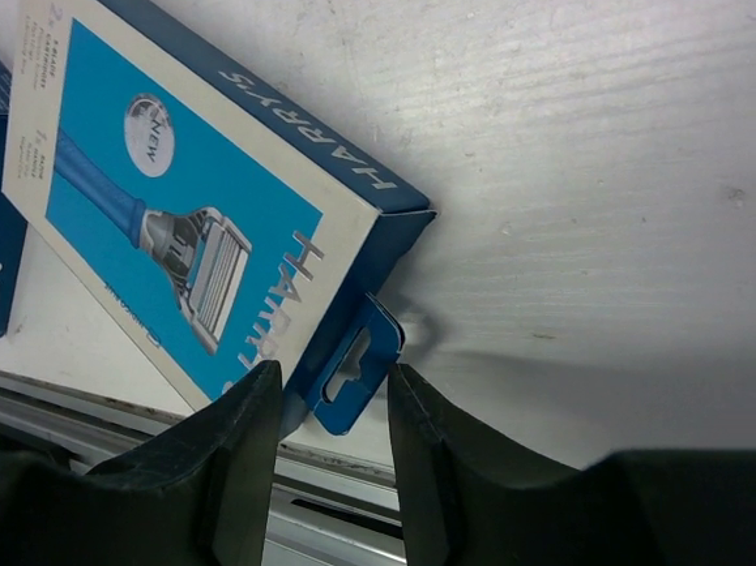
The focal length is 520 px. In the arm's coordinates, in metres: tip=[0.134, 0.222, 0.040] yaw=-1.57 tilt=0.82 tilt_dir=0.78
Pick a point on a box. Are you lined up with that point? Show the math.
Box: pixel (229, 228)
Where the gripper would land if it went straight down: (362, 346)
Offset right in the image ≈ -0.044 m
Offset up in the image ≈ 0.034 m
Image right, in the arm's axes = (cos(yaw), sin(yaw)) = (cos(-1.57), sin(-1.57)) = (0.001, -1.000)
Image up, in the arm's axes = (-sin(yaw), cos(yaw)) = (1.000, 0.001)
Move = offset right × image right + offset up × image up = -0.044 × (0.001, -1.000) + 0.034 × (1.000, 0.001) = (0.034, 0.044) m
Target = tip + move = (0.134, 0.222) + (0.034, 0.044) = (0.168, 0.266) m
Length of the move = √(0.034² + 0.044²) = 0.056 m
Lined up (within 0.02 m)? 0.056 ≥ 0.02, so no
